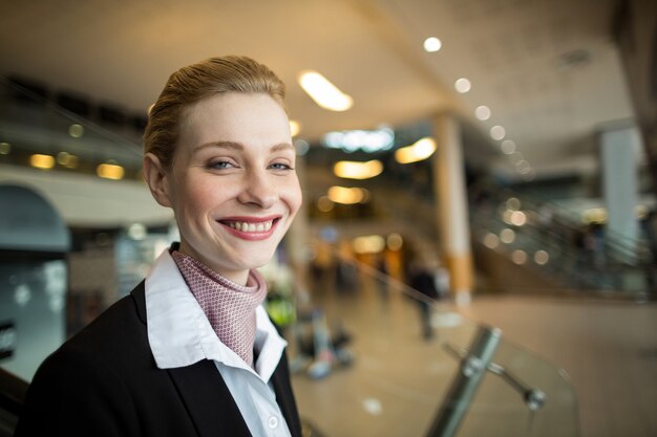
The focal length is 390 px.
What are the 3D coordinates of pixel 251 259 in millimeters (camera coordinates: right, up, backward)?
(-184, -98, -930)

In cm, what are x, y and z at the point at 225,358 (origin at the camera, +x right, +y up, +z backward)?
(-23, -32, -88)

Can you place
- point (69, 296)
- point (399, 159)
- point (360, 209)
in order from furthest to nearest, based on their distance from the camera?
point (360, 209)
point (399, 159)
point (69, 296)

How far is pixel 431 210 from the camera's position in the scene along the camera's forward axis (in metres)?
15.0

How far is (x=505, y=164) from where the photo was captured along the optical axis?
55.5 ft

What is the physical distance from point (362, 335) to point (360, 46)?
12.1 ft

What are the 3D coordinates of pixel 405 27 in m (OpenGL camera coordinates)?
(0.93, 2.31, -4.72)

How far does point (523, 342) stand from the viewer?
4719mm

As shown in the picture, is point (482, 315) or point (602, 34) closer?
point (602, 34)

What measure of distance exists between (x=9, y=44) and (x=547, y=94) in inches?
266

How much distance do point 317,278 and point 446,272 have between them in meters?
6.85

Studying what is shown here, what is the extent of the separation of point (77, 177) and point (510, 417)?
2.56 meters

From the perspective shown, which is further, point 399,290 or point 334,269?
point 334,269

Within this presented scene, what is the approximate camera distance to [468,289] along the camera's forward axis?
11.1 meters

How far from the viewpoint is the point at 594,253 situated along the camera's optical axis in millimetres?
3793

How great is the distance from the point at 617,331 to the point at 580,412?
0.98 metres

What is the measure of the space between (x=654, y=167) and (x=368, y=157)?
4.41 meters

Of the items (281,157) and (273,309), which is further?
(273,309)

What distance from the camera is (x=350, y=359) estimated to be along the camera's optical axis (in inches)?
196

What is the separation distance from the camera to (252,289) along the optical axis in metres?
1.00

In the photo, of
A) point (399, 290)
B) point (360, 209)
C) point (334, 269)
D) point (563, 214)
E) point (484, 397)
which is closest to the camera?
point (484, 397)

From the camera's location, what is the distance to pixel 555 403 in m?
2.17

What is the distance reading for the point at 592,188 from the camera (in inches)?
147
